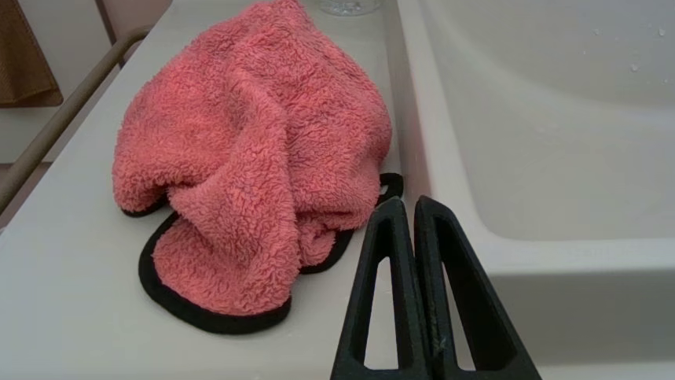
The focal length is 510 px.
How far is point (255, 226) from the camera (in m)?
0.210
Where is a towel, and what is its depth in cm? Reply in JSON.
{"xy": [250, 152], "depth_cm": 21.2}
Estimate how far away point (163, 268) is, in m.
0.242
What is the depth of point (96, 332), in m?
0.220
